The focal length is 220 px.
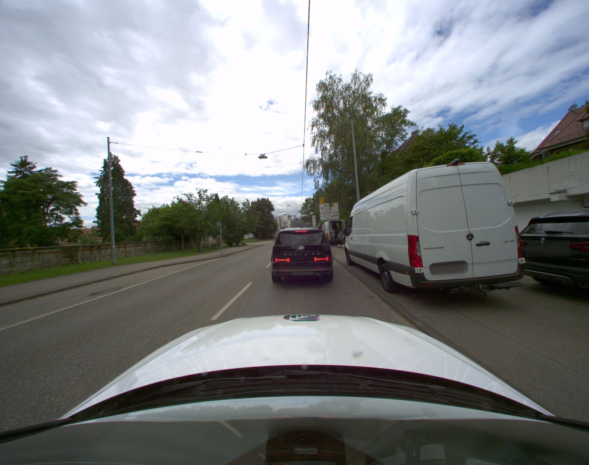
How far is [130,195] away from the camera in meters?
47.0

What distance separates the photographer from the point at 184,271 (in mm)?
11036

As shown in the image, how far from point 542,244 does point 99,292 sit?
1189 centimetres

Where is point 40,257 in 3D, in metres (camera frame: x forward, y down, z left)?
(12.88, 1.53, 15.09)

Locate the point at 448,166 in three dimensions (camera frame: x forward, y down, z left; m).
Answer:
(4.03, -1.16, -2.75)

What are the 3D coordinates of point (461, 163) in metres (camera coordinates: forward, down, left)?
(4.07, -1.24, -3.00)

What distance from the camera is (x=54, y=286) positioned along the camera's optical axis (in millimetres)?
8431

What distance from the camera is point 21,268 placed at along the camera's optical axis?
1198 cm

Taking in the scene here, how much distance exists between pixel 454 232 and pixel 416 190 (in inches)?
38.5

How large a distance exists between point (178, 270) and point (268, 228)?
48164 millimetres

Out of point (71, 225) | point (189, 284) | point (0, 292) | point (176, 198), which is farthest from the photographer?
point (71, 225)

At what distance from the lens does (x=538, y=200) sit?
906cm

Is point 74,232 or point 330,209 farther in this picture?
point 74,232

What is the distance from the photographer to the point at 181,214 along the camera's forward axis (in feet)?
68.4

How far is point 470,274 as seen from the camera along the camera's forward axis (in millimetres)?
3871

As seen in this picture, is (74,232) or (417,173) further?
(74,232)

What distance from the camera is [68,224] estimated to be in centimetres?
4240

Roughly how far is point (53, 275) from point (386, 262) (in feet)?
50.3

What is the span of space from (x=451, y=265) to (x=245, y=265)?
8987 mm

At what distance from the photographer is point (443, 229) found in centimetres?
392

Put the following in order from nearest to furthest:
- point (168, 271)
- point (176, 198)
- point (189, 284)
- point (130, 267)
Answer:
1. point (189, 284)
2. point (168, 271)
3. point (130, 267)
4. point (176, 198)

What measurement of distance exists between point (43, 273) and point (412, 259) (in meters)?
17.6

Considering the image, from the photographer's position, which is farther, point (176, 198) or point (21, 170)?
point (21, 170)
